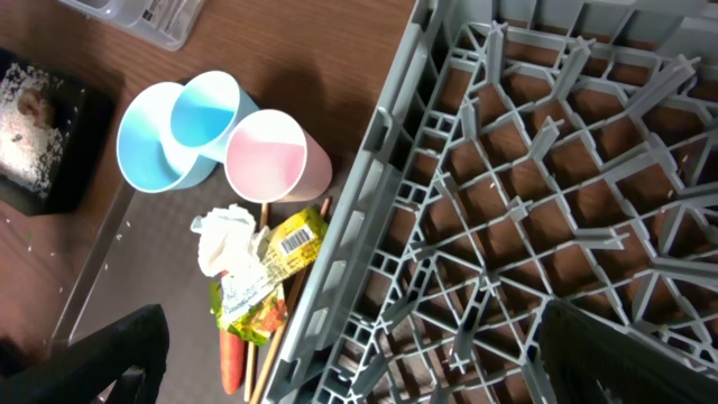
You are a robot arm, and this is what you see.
What distance separates the point at x=555, y=45 from the point at x=270, y=385 (cm)?
around 34.7 cm
How far off is the point at x=555, y=45 from whoever took this picture (cm)?
around 30.1 cm
How much farther than the point at x=589, y=304 is the point at x=434, y=101 from the camera (cm)?
around 5.2 cm
